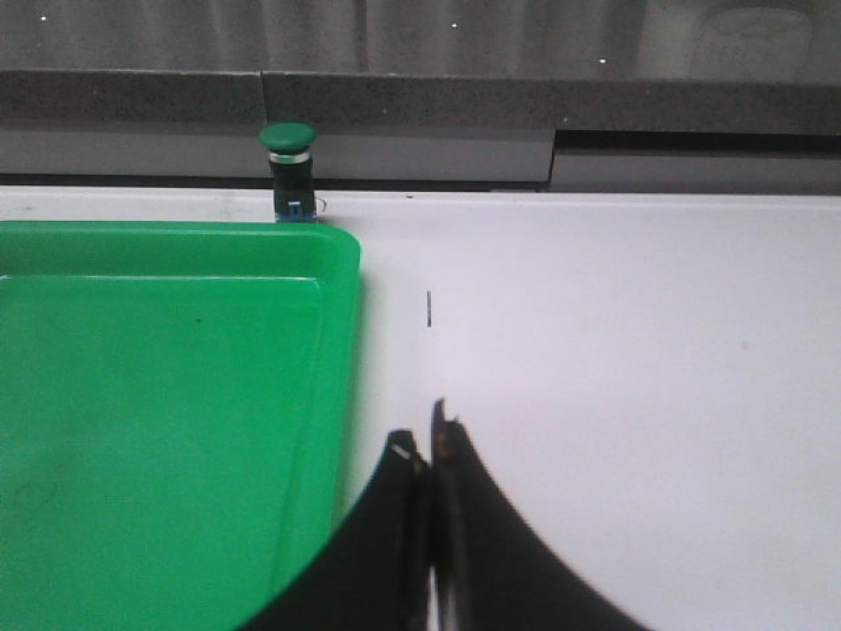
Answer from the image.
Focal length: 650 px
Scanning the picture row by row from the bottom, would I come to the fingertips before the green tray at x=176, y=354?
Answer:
Yes.
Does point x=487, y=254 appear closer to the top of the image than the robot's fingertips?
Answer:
Yes.
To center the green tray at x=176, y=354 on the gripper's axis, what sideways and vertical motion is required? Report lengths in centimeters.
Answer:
13.6 cm to the left, 8.2 cm down.
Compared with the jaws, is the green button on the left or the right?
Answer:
Left.
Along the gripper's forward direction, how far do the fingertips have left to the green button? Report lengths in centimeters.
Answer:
Roughly 34.4 cm.
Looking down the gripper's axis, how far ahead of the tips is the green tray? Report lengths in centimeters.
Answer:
Roughly 22.5 cm.
